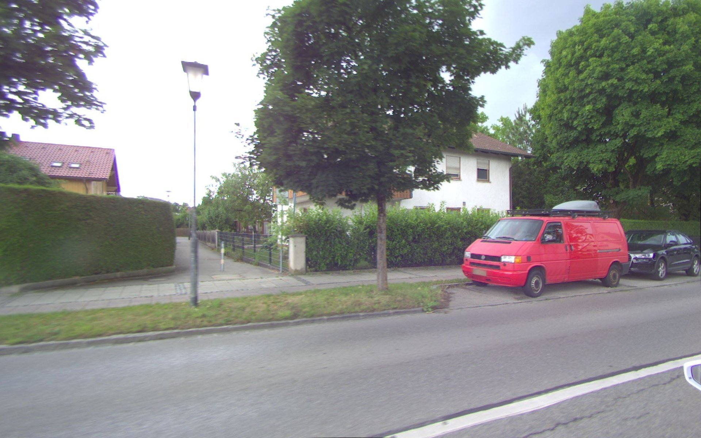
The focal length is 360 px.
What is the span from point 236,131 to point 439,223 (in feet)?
28.1

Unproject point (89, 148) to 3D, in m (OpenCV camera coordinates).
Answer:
(-21.08, -5.68, 28.81)

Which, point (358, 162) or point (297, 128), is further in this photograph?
point (358, 162)

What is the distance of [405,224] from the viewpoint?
12737 mm

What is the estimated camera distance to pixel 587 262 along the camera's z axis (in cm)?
944

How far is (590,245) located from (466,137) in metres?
4.74

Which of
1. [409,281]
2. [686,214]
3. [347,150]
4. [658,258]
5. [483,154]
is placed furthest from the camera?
[686,214]

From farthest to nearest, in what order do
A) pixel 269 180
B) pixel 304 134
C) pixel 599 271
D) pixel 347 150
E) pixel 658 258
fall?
pixel 658 258 > pixel 599 271 > pixel 269 180 > pixel 347 150 > pixel 304 134

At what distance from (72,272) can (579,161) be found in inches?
895

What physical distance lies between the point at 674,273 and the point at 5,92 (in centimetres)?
1758

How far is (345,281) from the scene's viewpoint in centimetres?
900

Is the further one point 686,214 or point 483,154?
point 686,214

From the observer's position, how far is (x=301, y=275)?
404 inches

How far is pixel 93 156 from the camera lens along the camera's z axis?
2775cm

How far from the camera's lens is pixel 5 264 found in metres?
7.59

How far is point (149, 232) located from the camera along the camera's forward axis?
1086cm

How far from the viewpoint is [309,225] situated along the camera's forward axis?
11112 millimetres

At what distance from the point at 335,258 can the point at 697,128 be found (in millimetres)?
18999

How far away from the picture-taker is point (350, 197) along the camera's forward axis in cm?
758

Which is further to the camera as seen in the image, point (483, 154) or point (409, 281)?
point (483, 154)

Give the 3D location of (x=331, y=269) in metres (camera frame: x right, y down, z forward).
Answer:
(-0.70, 1.45, 11.36)

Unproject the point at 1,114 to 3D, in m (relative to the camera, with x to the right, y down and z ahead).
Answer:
(-5.22, -1.53, 5.34)

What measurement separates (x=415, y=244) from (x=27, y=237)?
1076cm
